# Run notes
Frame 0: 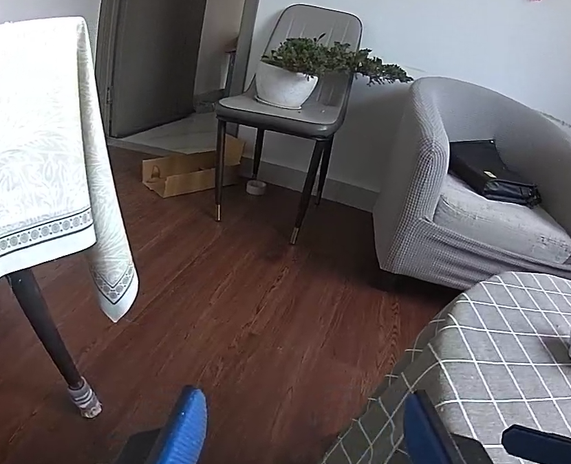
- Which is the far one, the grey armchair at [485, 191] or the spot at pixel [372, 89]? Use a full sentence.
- Given the grey armchair at [485, 191] and the spot at pixel [372, 89], the farther one from the lens is the spot at pixel [372, 89].
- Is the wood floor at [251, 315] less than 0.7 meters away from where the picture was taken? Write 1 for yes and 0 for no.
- 0
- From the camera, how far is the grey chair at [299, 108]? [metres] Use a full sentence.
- From where the picture was taken, the grey chair at [299, 108] is about 1.48 meters away.
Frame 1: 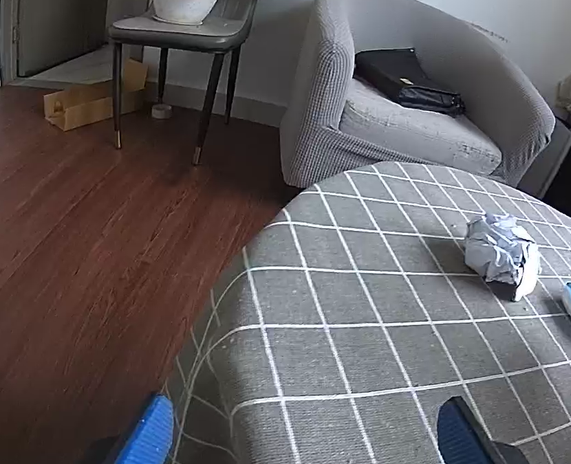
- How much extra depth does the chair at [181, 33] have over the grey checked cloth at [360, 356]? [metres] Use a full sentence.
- Behind the grey checked cloth at [360, 356], at a greater camera distance, sits the chair at [181, 33], by 0.95 meters.
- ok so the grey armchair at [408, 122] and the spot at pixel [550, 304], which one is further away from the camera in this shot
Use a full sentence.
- Checking the grey armchair at [408, 122] against the spot at pixel [550, 304], the farther from the camera turns out to be the grey armchair at [408, 122].
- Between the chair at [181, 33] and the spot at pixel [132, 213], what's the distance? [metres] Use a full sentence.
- The real-world distance between the chair at [181, 33] and the spot at pixel [132, 213] is approximately 0.56 meters.
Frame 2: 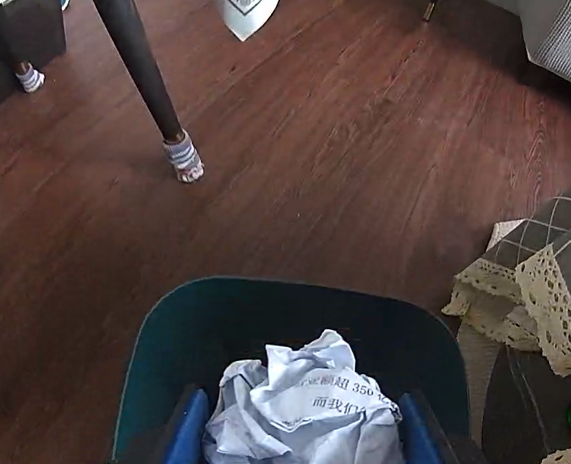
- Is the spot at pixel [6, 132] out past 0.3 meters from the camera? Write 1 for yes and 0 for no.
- 1
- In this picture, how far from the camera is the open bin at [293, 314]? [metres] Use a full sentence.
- The open bin at [293, 314] has a depth from the camera of 0.31 meters.
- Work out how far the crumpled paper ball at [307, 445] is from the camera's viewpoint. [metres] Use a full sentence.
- The distance from the camera to the crumpled paper ball at [307, 445] is 0.09 meters.
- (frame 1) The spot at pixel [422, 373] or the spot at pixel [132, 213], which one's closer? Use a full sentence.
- Of the two, the spot at pixel [132, 213] and the spot at pixel [422, 373], the one nearest the camera is the spot at pixel [422, 373].
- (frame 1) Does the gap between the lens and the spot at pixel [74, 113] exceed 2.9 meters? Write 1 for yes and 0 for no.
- 0
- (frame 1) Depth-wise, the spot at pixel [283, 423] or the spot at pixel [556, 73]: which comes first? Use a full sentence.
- Of the spot at pixel [283, 423] and the spot at pixel [556, 73], the camera is closer to the spot at pixel [283, 423].
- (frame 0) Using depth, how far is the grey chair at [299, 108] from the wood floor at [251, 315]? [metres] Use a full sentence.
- From the grey chair at [299, 108] to the wood floor at [251, 315] it is 0.77 meters.
